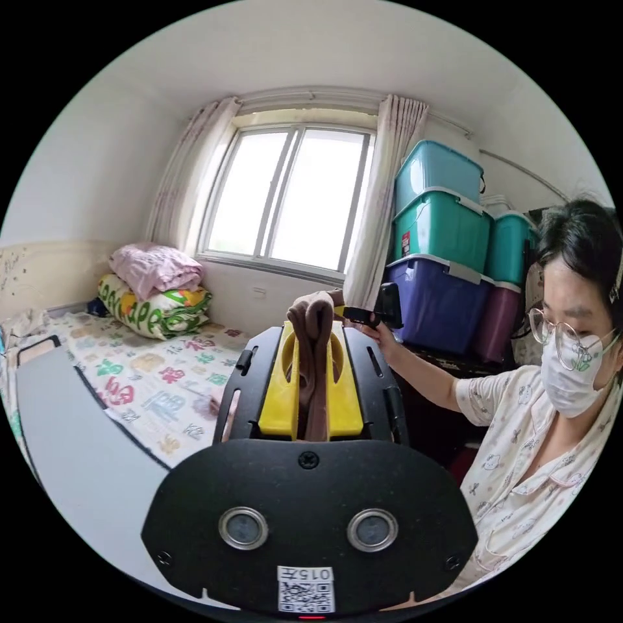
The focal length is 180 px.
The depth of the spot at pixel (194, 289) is 109.0 centimetres.
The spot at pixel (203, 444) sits 37.6 centimetres from the camera.
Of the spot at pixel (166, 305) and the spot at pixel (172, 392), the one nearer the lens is the spot at pixel (172, 392).
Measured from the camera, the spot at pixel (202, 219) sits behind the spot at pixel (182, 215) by 21.7 centimetres.
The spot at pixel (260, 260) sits 125.7 centimetres from the camera.
